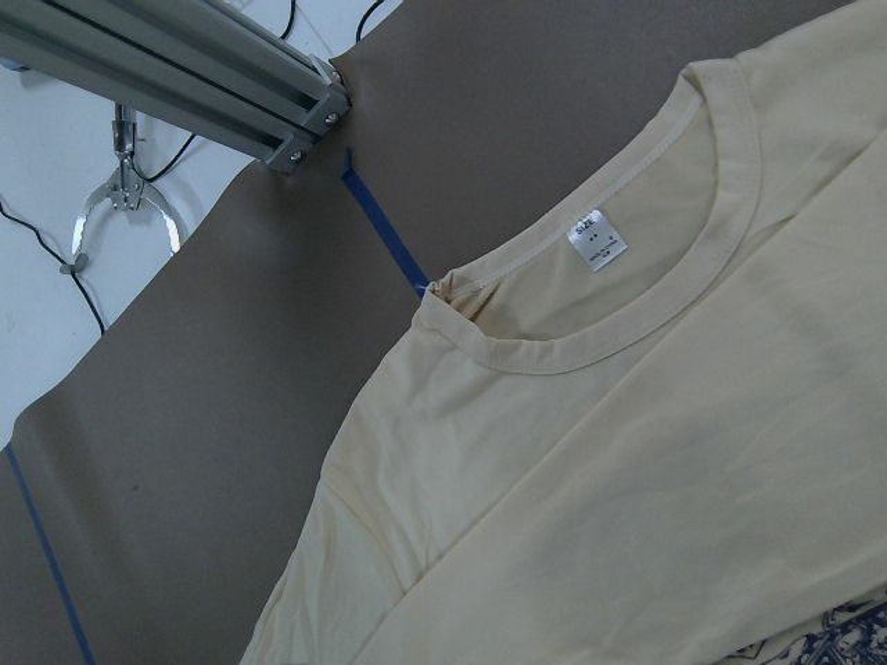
(1) From this photo, how wide is the white neck label?
Solution: I'd estimate 2.1 centimeters.
(2) Report the depth value at the aluminium frame post.
Solution: The depth is 30.1 centimeters.
(3) Compute the depth of the white neck label in camera coordinates.
Solution: Looks like 32.5 centimeters.
(4) How far away does the collar sit from the point where this was shot?
Solution: Approximately 31.9 centimeters.
